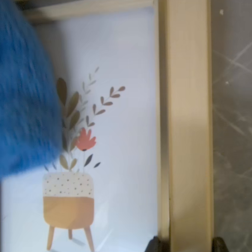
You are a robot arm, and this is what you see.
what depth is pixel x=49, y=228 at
12.1 centimetres
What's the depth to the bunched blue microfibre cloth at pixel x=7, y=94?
9.7 centimetres
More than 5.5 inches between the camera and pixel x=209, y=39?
no
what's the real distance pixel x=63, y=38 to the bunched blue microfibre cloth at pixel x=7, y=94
4.1 centimetres
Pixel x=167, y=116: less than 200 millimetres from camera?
yes
